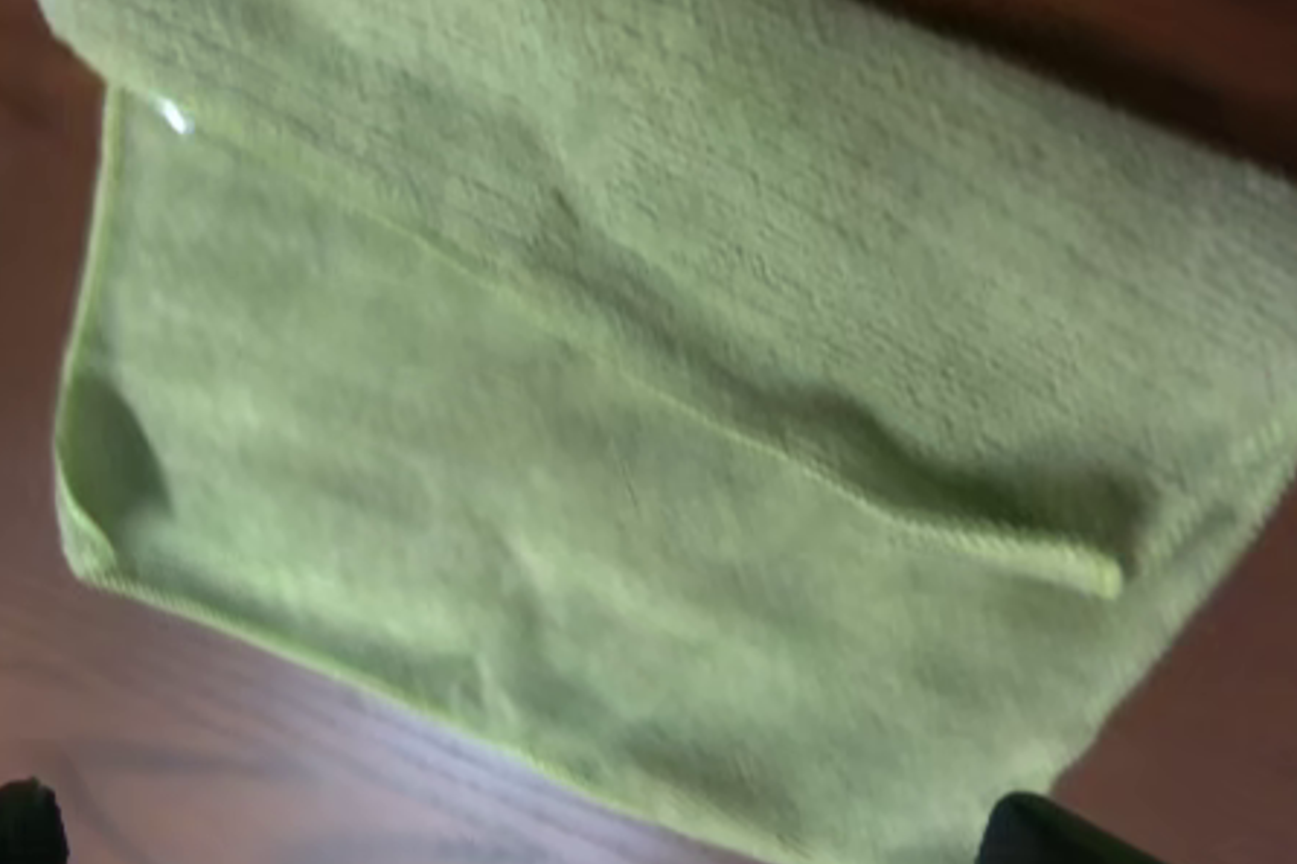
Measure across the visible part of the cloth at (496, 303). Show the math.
Actual span: about 30.1 cm
Edges: (107, 140), (1198, 598)
Span in the image = sqrt((1198 - 107)^2 + (598 - 140)^2) = 1183 px
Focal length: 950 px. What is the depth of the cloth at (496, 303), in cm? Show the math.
Depth = focal length * actual span / span in the image = 950 * 30.1 / 1183 = 24.2 cm
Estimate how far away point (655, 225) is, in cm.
22.5
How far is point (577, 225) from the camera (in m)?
0.231
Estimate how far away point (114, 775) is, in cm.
33.0
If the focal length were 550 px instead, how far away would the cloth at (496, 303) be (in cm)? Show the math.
Depth = focal length * actual span / span in the image = 550 * 30.1 / 1183 = 14.0 cm
